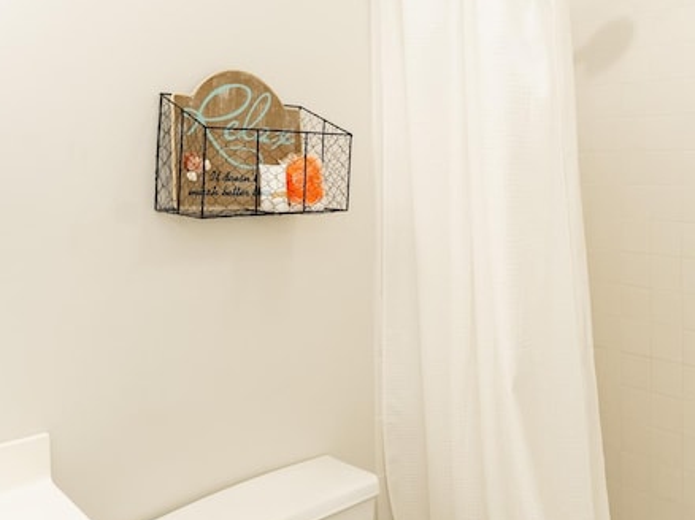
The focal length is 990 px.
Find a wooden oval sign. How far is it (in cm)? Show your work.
Position in the image: (230, 140)
Edges: (192, 210), (261, 80)
Size in the image = √((261 - 192)² + (210 - 80)²) = 147 px
Actual size ≈ 26.0 cm
Distance = focal length · actual size / size in the image = 990 · 26.0 / 147 = 175.1 cm
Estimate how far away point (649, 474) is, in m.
2.492
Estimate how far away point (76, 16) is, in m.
1.607
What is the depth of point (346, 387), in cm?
204.9
